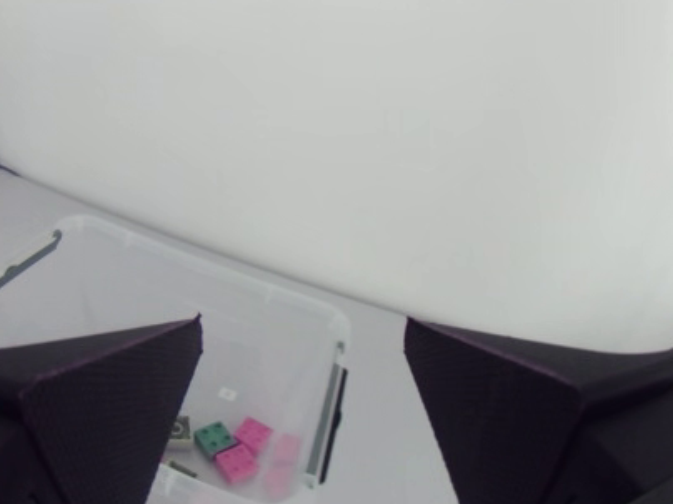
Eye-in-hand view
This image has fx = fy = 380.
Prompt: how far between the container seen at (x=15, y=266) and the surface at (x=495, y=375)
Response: About 13.3 inches, straight-line.

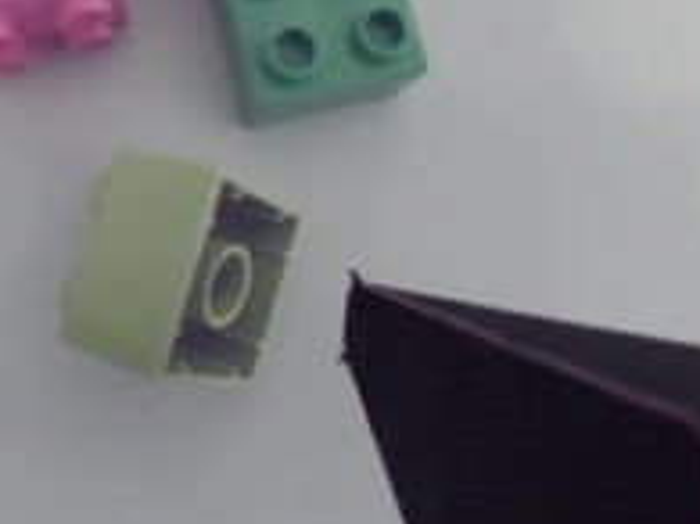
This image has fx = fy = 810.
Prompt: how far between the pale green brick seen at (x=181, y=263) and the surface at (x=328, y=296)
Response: About 1.7 inches, straight-line.

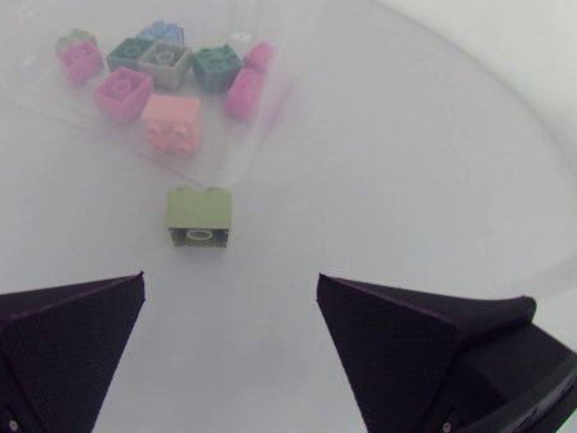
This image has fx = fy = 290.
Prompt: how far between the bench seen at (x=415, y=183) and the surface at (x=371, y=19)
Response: About 10.9 inches, straight-line.

